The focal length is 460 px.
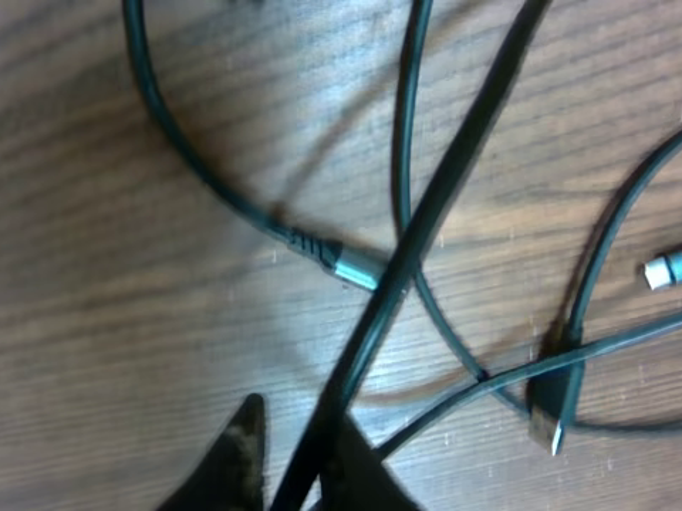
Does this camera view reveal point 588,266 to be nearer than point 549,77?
No

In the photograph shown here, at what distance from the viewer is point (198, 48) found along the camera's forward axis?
122 millimetres

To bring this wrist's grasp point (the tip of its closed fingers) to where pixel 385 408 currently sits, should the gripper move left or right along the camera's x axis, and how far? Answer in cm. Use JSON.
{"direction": "right", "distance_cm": 2.6}

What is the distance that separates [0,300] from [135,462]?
0.253 ft

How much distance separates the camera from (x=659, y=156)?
15.7 centimetres

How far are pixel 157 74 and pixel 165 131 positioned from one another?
15 millimetres

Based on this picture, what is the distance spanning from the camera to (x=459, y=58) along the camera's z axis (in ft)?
0.447

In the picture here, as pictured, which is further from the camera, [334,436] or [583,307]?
[583,307]

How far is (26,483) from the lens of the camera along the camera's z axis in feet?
0.530

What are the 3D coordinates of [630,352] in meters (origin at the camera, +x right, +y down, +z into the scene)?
(0.111, 0.038, 0.188)

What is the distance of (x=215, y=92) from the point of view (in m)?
0.126

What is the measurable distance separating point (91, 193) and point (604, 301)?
0.179m

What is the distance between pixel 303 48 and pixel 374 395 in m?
0.121

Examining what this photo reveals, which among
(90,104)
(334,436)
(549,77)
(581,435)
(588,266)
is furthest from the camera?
(581,435)

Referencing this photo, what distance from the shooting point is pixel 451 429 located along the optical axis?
18.7 centimetres

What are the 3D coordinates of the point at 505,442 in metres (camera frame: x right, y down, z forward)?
(0.067, 0.077, 0.195)

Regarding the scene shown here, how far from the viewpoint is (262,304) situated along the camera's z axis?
0.152 meters

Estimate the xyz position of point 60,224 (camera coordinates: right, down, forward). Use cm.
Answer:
(-8.4, -0.9, 13.1)

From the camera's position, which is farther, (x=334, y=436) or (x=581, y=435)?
(x=581, y=435)

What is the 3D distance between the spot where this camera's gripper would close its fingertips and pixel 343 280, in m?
0.066

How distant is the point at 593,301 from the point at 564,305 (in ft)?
0.036

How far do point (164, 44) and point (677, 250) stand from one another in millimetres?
183

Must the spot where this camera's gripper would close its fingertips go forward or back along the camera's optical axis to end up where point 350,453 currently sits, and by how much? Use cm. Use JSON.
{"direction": "back", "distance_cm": 2.5}

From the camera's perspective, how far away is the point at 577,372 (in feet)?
0.584

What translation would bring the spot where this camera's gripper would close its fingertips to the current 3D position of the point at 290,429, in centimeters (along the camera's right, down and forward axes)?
(-0.9, 3.2, 7.9)

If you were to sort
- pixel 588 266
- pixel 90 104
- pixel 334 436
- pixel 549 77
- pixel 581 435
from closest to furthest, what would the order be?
pixel 334 436 → pixel 90 104 → pixel 549 77 → pixel 588 266 → pixel 581 435

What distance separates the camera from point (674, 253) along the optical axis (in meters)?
0.173
